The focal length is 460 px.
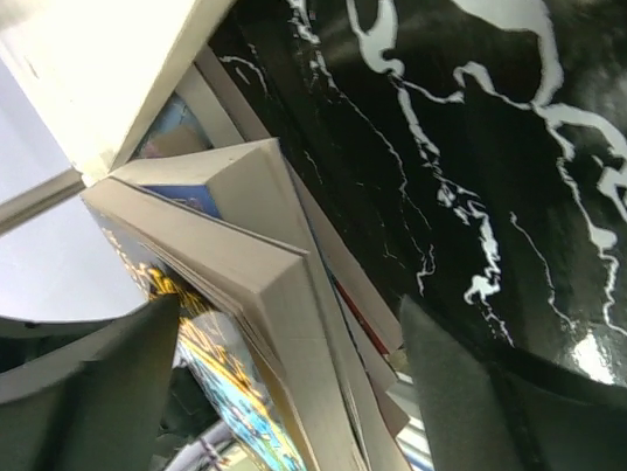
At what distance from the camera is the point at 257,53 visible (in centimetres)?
21.4

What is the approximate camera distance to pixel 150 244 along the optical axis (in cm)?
15.2

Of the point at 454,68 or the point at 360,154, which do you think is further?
the point at 360,154

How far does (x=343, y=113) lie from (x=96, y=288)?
28.73 inches

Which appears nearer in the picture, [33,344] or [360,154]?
[360,154]

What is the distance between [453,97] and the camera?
5.72 inches

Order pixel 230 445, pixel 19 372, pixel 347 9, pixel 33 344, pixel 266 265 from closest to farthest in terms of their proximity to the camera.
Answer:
1. pixel 19 372
2. pixel 266 265
3. pixel 347 9
4. pixel 33 344
5. pixel 230 445

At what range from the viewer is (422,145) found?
6.58 inches

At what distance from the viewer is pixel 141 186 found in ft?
0.617

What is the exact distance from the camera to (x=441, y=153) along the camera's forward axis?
16.2cm

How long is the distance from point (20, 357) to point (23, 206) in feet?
0.590

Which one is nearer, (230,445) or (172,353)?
(172,353)

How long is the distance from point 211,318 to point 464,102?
0.337ft

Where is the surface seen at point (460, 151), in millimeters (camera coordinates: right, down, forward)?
(49, -28, 155)

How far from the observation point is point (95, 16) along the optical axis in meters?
0.159

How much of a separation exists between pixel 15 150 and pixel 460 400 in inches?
32.68

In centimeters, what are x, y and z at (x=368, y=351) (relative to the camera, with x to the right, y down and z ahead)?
(3.0, 6.3, 25.1)

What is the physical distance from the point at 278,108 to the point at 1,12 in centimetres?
21.0

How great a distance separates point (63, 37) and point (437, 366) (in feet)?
0.696

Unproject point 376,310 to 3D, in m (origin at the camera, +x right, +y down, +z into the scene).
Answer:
(0.034, 0.041, 0.250)

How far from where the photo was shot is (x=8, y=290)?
2.356 feet

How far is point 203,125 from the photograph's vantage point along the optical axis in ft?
0.739

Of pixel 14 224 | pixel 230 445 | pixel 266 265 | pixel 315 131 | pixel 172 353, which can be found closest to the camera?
pixel 266 265
